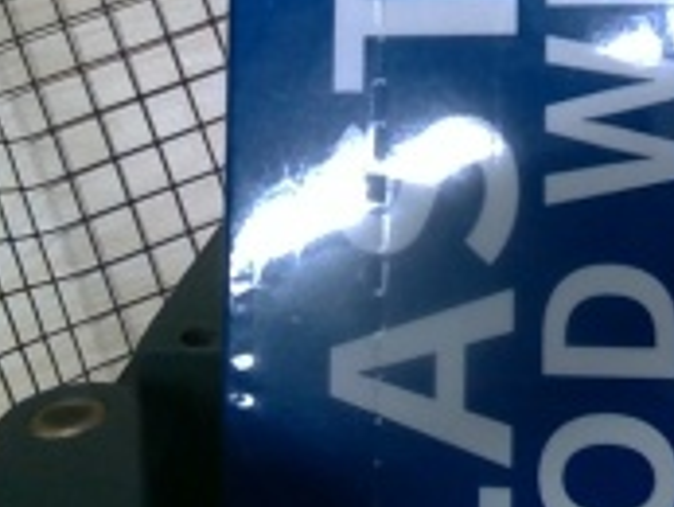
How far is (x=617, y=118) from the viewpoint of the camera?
66mm

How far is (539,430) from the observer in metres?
0.069

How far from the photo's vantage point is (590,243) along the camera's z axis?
0.221 feet

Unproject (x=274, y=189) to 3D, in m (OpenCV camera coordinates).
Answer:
(-0.005, -0.006, 0.073)

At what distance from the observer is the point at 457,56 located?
2.72 inches

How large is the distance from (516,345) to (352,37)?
1.15 inches

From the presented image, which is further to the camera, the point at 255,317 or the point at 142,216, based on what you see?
the point at 142,216

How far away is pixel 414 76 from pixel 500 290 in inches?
0.76

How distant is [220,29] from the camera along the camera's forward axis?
9.01 inches

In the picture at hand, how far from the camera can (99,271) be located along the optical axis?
237 mm

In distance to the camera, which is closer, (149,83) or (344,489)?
(344,489)

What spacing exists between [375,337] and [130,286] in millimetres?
175

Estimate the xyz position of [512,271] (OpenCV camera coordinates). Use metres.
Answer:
(0.015, 0.001, 0.069)

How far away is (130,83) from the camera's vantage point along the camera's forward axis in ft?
0.761

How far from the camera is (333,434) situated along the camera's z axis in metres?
0.073

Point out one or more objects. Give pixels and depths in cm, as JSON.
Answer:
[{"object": "box", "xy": [524, 126], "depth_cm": 6.8}]

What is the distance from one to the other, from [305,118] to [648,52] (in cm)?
2.9
